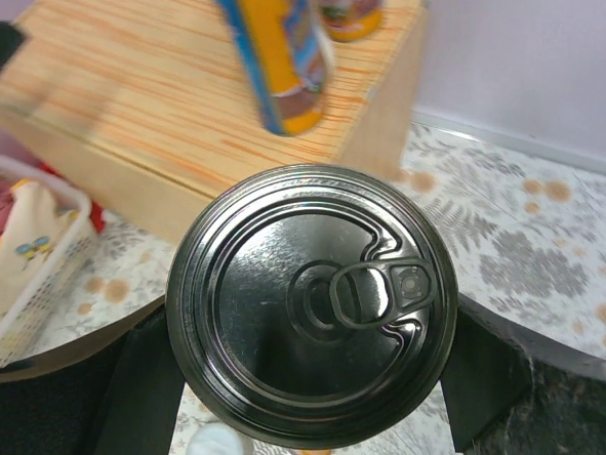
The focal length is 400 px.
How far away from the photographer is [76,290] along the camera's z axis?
2.123ft

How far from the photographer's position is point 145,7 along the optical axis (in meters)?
0.444

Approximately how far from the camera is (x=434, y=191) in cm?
65.9

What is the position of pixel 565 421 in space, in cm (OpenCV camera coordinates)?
(4.1, 3.0, 6.0)

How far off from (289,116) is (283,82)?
35 mm

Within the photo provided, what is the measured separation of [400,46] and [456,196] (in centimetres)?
33.7

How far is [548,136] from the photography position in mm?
659

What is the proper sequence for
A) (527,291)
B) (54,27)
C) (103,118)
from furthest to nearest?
(527,291) > (54,27) > (103,118)

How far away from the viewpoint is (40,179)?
0.610 m

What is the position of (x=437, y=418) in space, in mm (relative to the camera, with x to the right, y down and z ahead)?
(178, 253, 517)

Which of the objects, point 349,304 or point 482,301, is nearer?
point 349,304

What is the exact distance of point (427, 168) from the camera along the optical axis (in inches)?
26.69

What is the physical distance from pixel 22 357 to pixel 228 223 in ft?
2.151

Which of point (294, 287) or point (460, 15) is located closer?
point (294, 287)

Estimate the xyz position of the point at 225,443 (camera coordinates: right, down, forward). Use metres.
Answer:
(-0.092, 0.255, 0.468)

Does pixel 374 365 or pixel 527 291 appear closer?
pixel 374 365

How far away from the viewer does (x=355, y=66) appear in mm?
371

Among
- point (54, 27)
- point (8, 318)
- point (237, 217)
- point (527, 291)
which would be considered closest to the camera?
point (237, 217)

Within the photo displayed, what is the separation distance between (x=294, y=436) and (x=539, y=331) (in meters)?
0.551

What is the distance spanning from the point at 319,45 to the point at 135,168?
188 mm

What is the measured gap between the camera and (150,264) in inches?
25.74

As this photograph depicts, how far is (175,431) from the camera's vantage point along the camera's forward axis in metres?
0.544

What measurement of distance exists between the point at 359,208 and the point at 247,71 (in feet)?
0.686
